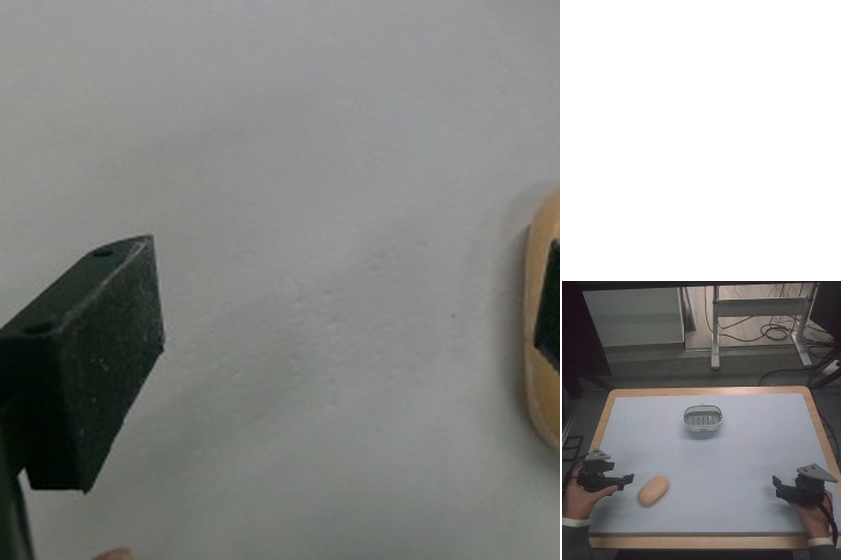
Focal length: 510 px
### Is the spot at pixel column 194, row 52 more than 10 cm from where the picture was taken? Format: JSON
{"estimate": true}

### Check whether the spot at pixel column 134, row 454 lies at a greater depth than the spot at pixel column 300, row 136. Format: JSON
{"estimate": false}

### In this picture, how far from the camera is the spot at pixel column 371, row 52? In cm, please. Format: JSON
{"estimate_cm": 19.8}

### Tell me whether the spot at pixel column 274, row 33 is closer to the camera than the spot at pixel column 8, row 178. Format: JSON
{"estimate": false}

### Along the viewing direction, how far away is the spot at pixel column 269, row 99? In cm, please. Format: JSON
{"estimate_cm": 18.6}

